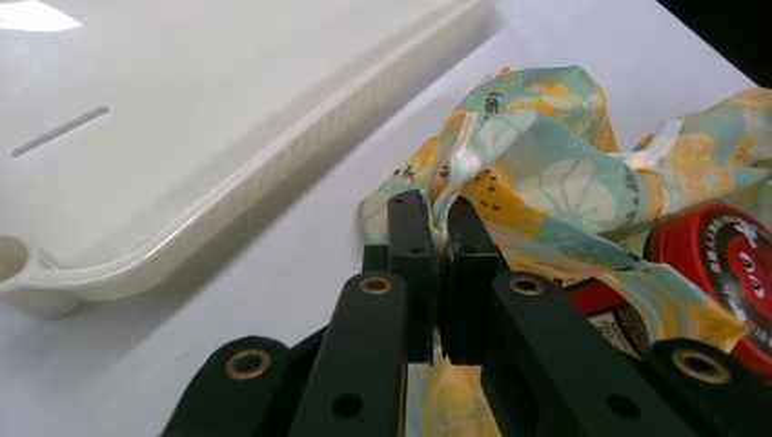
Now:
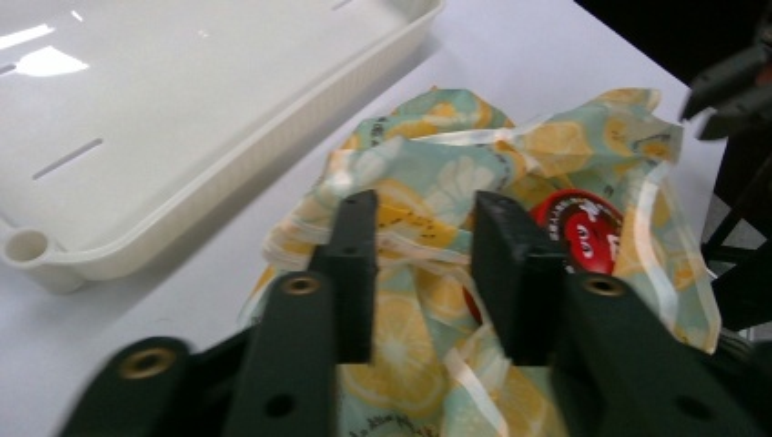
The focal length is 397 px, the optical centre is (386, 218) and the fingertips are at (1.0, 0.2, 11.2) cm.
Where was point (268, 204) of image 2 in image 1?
[320, 202]
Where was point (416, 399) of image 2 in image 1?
out of view
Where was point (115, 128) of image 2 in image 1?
[124, 94]
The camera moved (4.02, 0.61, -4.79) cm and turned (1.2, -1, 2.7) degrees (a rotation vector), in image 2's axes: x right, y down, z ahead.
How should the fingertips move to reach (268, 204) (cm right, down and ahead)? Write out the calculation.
In image 1: (320, 202)
Lens distortion: small
With the camera's turn undone = (320, 202) rotated by (-1.2, 1, -2.7) degrees = (327, 213)
Parallax in x = 327 - 268 = 59 px
Pixels from centre = 327 - 386 = -59 px
Depth = (focal length × move right - pixels from centre × move ahead) / parallax = (397 × 4.02 - (-59) × (-4.79)) / 59 = (1595.94 - 282.61) / 59 = 1313.33 / 59 = 22.3 cm
Right of the camera = (x - centre x) × depth / focal length = (268 - 386) × 22.3 / 397 = -6.6 cm
Down from the camera = (y - centre y) × depth / focal length = (204 - 218) × 22.3 / 397 = -0.8 cm
From the fingertips = (right, down, depth) - fingertips = (-6.6, -0.8, 22.3) - (1.0, 0.2, 11.2) = (-7.6, -1.0, 11.1) cm
Between the fingers? no
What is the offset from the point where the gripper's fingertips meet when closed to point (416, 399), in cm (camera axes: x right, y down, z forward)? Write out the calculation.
In image 1: out of view, so can't triangulate
Estimated depth ≈ 16.4 cm
Right of the camera = (x - centre x) × depth / focal length = (416 - 386) × 16.4 / 397 = 1.2 cm
Down from the camera = (y - centre y) × depth / focal length = (399 - 218) × 16.4 / 397 = 7.5 cm
From the fingertips = (right, down, depth) - fingertips = (1.2, 7.5, 16.4) - (1.0, 0.2, 11.2) = (0.2, 7.3, 5.2) cm
Between the fingers? no
